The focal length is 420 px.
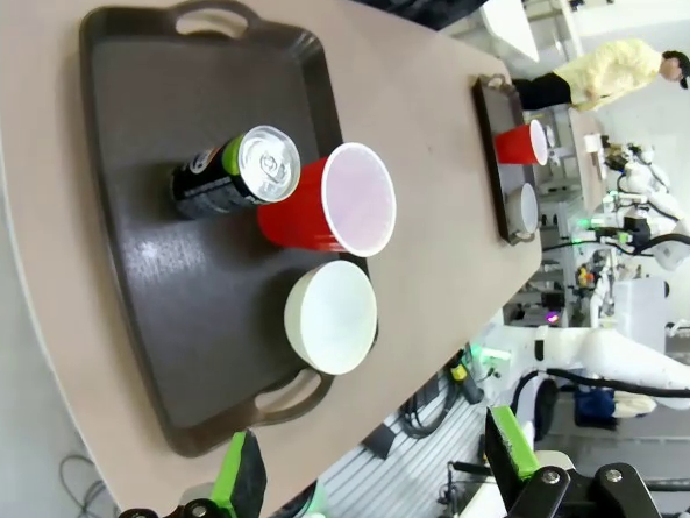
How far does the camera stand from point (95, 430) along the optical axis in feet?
0.947

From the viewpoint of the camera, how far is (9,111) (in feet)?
0.769

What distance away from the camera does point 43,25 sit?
244 millimetres

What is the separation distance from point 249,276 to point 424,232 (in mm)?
341

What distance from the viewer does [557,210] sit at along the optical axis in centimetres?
344.3

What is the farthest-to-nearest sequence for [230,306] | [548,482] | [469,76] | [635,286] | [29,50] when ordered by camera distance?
1. [635,286]
2. [469,76]
3. [230,306]
4. [29,50]
5. [548,482]

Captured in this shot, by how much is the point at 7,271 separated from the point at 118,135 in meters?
0.143

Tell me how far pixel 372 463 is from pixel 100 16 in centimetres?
94.7

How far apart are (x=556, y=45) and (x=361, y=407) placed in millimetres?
3371

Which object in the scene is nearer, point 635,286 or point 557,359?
point 557,359

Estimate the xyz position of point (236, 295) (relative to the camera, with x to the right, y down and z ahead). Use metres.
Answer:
(-0.105, 0.035, 0.400)

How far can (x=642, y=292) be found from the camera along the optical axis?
3.115m

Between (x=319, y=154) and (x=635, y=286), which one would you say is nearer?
(x=319, y=154)

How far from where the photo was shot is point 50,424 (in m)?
0.265

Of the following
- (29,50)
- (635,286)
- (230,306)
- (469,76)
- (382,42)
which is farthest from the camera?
(635,286)

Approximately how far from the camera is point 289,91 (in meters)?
0.452

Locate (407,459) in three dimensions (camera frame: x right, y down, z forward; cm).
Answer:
(15.9, 50.5, 97.8)

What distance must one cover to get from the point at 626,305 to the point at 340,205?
383.4 centimetres

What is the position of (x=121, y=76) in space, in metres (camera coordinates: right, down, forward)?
(-0.192, -0.158, 0.305)

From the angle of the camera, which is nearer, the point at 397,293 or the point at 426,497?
the point at 397,293

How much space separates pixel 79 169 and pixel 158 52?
0.431 feet

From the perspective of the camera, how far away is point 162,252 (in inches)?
13.30

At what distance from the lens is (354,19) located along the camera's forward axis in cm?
54.4
